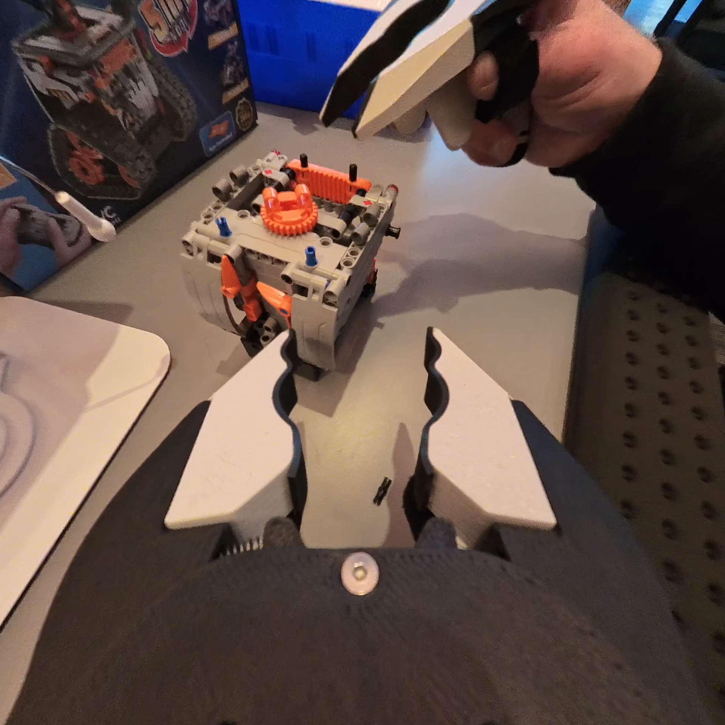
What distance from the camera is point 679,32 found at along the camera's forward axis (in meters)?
1.156

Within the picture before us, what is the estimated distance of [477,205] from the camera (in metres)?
0.331

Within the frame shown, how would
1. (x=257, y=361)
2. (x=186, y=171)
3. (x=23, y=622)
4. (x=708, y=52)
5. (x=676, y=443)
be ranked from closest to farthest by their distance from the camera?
(x=257, y=361) < (x=23, y=622) < (x=676, y=443) < (x=186, y=171) < (x=708, y=52)

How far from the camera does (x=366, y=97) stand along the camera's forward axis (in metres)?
0.152

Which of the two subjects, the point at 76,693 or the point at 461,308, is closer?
the point at 76,693

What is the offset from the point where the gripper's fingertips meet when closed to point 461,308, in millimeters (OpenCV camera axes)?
(86, -31, 113)

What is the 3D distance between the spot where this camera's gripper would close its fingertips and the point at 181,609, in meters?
0.122

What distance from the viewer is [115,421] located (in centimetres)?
20.1

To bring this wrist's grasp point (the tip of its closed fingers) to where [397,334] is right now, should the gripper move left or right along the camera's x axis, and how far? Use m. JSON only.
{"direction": "right", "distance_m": 0.029}

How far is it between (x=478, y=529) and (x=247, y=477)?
0.051 m

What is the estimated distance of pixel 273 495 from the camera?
2.65 inches

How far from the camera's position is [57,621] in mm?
47

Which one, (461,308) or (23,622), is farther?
(461,308)

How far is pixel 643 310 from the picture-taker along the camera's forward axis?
24.5 cm

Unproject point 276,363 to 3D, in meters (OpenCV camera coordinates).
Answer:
(-0.030, 0.000, 0.107)

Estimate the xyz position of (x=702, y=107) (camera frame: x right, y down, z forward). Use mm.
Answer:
(211, -158, 189)

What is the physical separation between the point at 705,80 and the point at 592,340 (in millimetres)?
167

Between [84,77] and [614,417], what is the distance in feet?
1.442

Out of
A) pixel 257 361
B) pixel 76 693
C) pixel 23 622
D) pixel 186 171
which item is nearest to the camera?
pixel 76 693

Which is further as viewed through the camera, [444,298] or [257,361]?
[444,298]

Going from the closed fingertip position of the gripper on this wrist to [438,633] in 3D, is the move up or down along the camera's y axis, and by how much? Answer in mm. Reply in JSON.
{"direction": "down", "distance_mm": 54}

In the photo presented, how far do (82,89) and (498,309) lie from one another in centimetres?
36.0

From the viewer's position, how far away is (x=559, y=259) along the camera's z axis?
29.9 cm

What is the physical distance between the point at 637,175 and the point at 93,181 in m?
0.420

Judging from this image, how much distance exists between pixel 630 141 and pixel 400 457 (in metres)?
0.264

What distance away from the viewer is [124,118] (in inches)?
9.93

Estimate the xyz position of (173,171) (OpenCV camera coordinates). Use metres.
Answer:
(-0.193, -0.195, 0.312)
